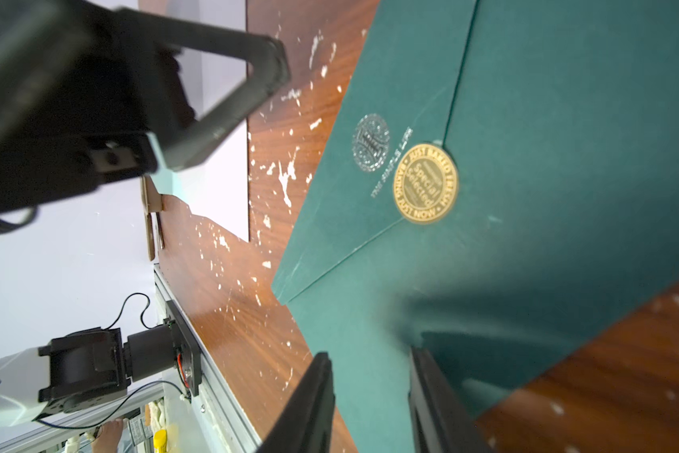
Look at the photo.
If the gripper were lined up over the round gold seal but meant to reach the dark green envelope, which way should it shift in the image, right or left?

Right

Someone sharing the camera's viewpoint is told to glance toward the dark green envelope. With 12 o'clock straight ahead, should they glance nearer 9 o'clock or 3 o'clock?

3 o'clock

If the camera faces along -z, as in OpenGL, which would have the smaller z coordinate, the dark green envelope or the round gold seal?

The round gold seal

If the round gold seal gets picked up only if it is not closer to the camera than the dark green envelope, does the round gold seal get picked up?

Yes

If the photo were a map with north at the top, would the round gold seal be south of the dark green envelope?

Yes

